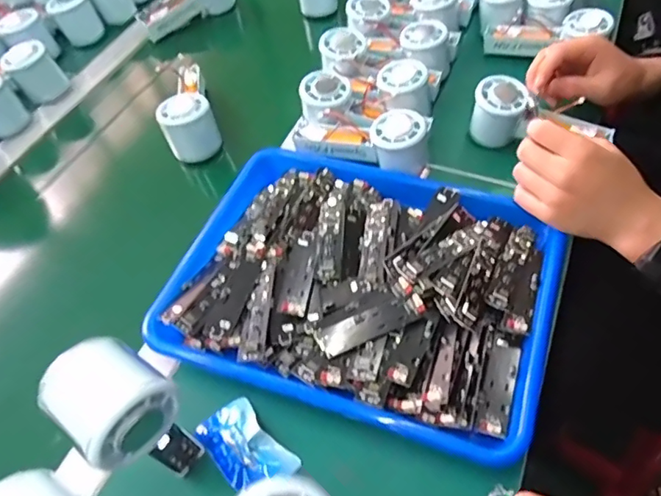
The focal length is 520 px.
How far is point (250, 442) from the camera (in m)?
0.400
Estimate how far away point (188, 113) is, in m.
0.593
